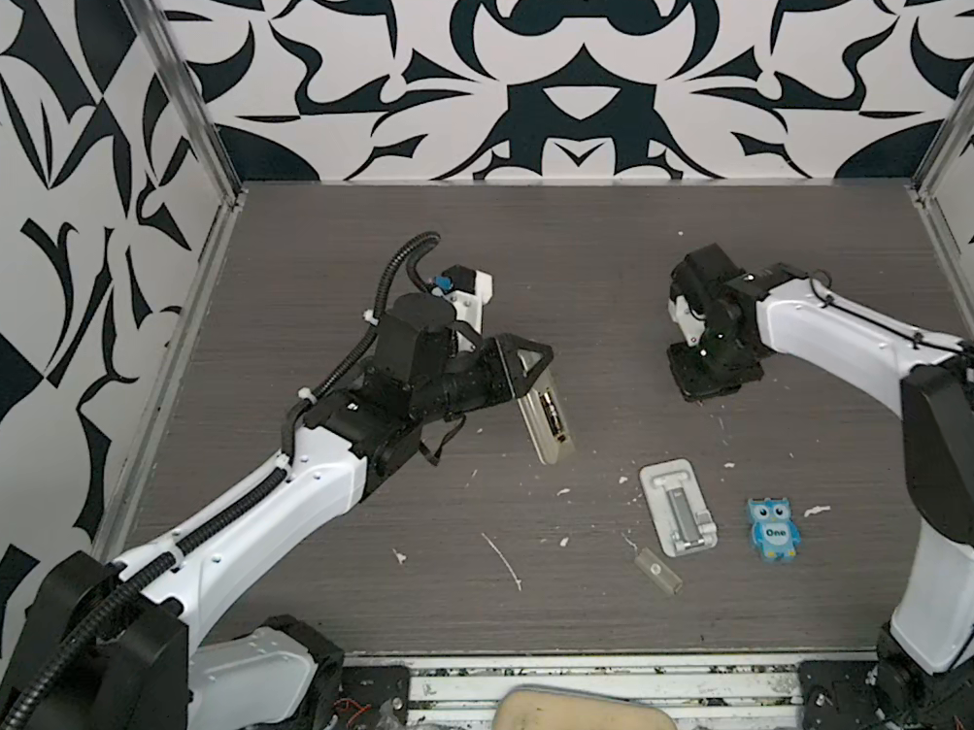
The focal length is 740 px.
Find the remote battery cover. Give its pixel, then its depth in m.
(649, 561), 0.844 m
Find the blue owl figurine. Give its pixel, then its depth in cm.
(774, 531), 85.3 cm
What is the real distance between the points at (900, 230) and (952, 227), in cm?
8.6
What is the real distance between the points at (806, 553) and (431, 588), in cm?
43.1
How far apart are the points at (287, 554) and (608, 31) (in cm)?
81.1
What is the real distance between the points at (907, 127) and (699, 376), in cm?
64.5
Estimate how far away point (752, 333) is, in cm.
70.3
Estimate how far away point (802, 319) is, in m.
0.638
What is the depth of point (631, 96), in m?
1.147
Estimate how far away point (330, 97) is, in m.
1.152
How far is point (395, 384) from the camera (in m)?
0.630
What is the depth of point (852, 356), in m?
0.593
